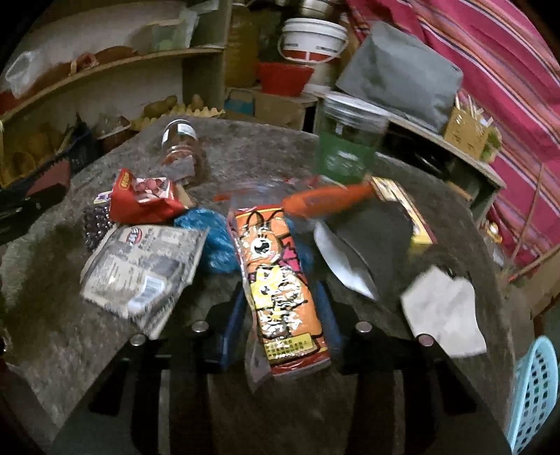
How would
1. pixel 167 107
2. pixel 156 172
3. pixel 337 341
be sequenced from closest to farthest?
pixel 337 341, pixel 156 172, pixel 167 107

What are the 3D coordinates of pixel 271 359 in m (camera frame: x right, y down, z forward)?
(-0.004, 0.059, 0.085)

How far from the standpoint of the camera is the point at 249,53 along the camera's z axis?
0.708 metres

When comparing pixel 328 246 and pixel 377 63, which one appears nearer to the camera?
pixel 328 246

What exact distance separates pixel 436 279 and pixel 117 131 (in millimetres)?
767

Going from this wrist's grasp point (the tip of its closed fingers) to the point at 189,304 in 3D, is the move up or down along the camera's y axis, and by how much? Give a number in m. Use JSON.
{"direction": "down", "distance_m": 0.020}

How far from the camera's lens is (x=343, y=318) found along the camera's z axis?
0.083 meters

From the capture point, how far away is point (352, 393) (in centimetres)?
10.7

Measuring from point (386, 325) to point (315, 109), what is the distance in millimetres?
752

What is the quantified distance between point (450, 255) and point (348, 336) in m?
0.229

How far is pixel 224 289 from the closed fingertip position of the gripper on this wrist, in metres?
0.056

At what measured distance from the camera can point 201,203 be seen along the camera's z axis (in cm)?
23.4

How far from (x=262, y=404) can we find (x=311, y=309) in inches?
2.91

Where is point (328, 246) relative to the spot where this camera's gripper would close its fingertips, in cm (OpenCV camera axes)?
(4.0, -2.2, 5.5)

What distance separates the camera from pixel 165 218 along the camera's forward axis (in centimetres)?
19.0

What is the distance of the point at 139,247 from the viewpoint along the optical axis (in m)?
0.156

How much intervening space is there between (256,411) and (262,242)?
0.108 metres

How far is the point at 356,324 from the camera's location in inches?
3.01

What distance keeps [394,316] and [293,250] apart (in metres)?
0.112

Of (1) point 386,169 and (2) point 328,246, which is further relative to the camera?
(1) point 386,169

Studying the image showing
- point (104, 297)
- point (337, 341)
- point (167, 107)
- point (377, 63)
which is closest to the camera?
point (337, 341)

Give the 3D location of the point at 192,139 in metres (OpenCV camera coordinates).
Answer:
(-0.124, -0.125, 0.265)

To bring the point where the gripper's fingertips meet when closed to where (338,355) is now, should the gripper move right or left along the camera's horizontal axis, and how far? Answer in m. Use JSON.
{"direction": "right", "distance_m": 0.019}

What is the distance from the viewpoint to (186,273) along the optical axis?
14.5 centimetres

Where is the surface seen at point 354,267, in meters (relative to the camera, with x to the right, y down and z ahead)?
(0.064, 0.033, 0.178)

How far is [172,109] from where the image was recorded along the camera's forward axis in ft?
2.355
